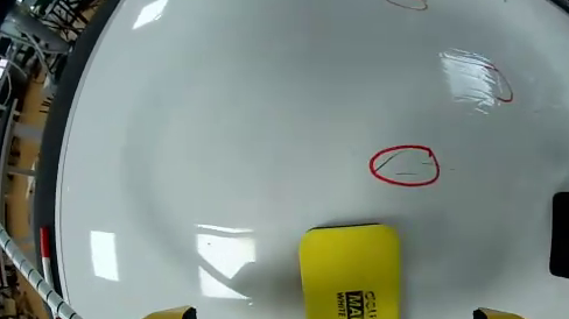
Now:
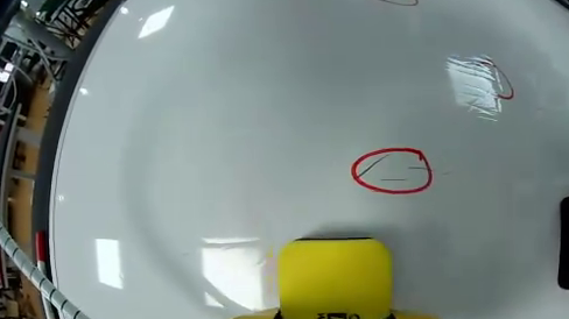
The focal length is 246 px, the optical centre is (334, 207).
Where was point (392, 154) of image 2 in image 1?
[405, 150]
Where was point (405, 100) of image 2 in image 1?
[414, 99]
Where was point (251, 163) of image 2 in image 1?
[266, 153]
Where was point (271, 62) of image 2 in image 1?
[284, 55]
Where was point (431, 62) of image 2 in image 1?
[438, 63]
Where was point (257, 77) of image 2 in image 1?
[270, 69]
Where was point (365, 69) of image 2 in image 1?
[377, 67]
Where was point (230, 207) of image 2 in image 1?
[244, 197]
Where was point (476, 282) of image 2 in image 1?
[477, 270]
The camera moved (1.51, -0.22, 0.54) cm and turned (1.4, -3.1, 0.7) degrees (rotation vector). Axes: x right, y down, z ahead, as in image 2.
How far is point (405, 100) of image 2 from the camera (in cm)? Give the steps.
Match in image 1: (414, 99)
Lens distortion: too large to triangulate
Estimated depth ≈ 13.6 cm
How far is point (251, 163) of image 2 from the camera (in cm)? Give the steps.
Match in image 1: (266, 153)
Lens distortion: small
With the camera's turn undone = (266, 153) rotated by (-1.4, 3.1, -0.7) degrees = (280, 161)
Shift in x = 280 - 251 = 29 px
Pixels from centre = 280 - 334 = -54 px
Depth = (focal length × move right - pixels from centre × move ahead) / shift = (246 × 1.51 - (-54) × 0.54) / 29 = (371.46 - (-29.16)) / 29 = 400.62 / 29 = 13.8 cm
